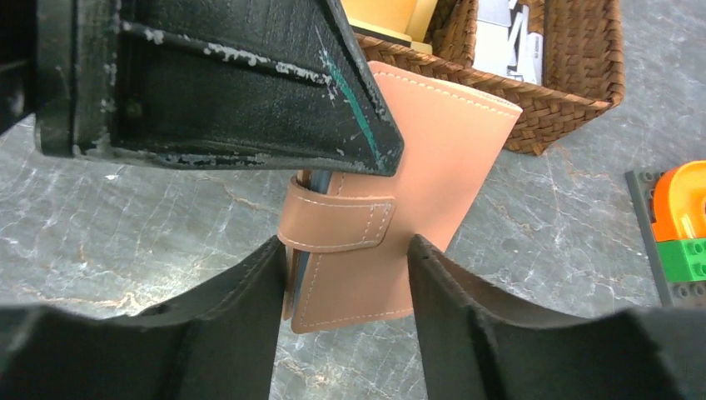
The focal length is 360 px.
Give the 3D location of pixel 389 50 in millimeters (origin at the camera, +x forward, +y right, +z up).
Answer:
(213, 23, 90)

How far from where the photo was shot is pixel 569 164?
308 millimetres

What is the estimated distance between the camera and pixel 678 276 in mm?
276

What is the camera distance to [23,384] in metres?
0.034

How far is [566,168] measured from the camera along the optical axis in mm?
306

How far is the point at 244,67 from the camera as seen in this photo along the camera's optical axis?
78 millimetres

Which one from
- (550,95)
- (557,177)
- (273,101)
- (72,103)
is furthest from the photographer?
(557,177)

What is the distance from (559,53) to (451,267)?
295mm

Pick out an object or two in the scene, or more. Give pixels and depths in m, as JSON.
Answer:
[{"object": "basket", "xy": [574, 76], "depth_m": 0.284}]

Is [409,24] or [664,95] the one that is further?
[664,95]

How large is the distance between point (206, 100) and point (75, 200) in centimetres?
21.4

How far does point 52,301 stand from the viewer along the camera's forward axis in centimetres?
21.3

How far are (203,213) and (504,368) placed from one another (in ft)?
0.732

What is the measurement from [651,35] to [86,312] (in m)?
0.548

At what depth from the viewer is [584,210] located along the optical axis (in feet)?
0.979

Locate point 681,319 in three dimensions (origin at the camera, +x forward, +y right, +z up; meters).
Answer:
(0.033, 0.031, -0.011)

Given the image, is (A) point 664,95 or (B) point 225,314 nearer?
(B) point 225,314

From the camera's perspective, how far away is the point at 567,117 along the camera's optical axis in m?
0.245
